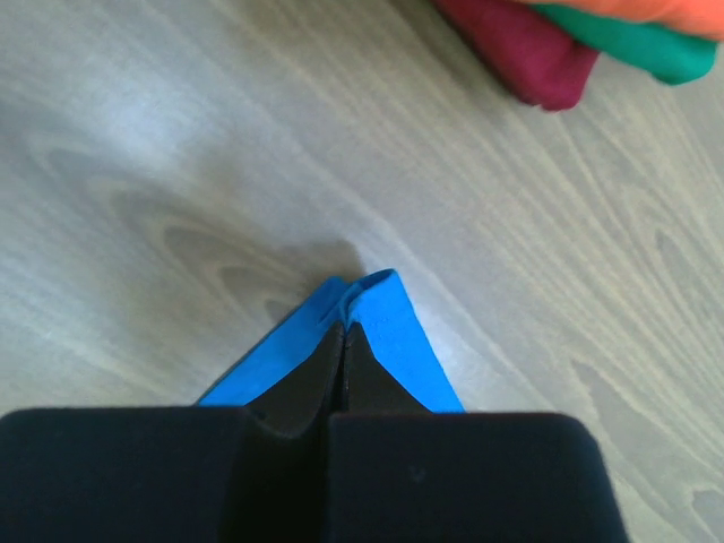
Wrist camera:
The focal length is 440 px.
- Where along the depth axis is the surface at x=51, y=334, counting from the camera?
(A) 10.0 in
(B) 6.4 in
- (B)
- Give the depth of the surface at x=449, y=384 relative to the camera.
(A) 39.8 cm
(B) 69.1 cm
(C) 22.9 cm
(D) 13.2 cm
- (C)
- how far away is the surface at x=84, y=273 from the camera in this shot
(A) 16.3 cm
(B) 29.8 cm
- (A)
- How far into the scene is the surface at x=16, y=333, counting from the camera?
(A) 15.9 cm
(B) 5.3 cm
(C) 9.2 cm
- (A)
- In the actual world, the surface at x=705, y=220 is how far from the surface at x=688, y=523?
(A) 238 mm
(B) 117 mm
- (A)
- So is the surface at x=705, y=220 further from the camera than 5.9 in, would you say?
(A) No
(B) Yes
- (B)
